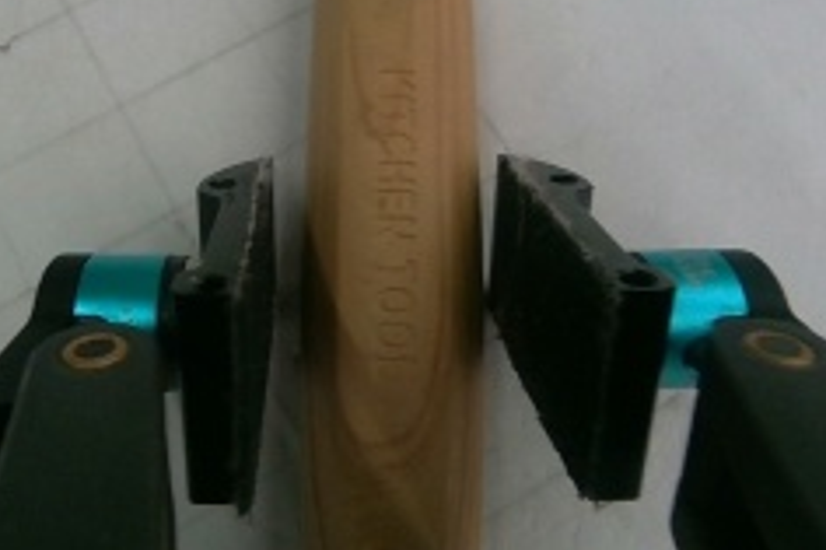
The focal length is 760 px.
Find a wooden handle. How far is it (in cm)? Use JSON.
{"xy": [393, 275], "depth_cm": 8.2}
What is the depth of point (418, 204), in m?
0.08
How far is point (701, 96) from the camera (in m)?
0.11
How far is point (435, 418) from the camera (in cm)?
7.9
